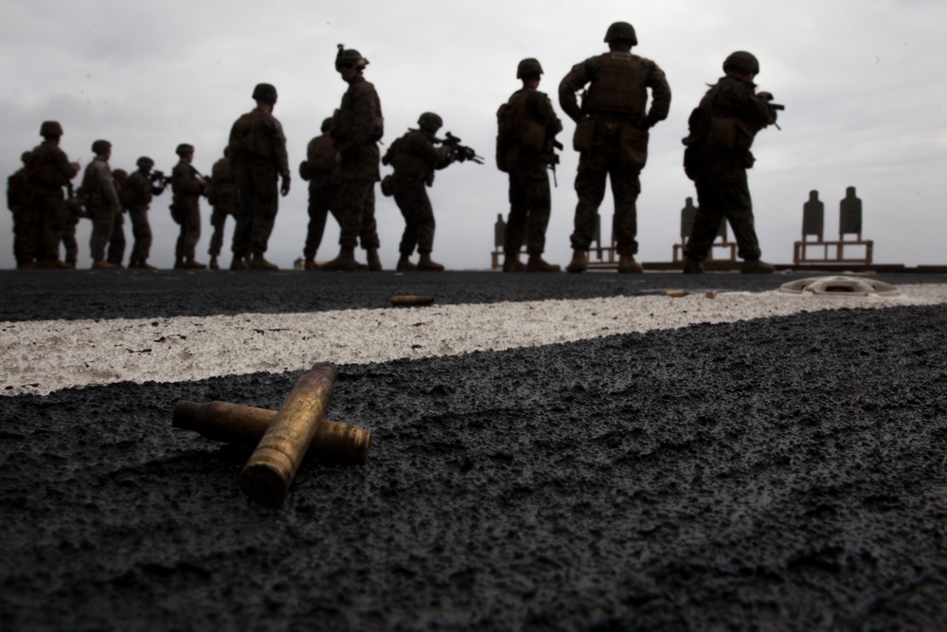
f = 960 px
What does the round deck fixture measure lengthwise? About 0.27 meters
Tell me the distance from the viewpoint to the round deck fixture. About 2.17 meters
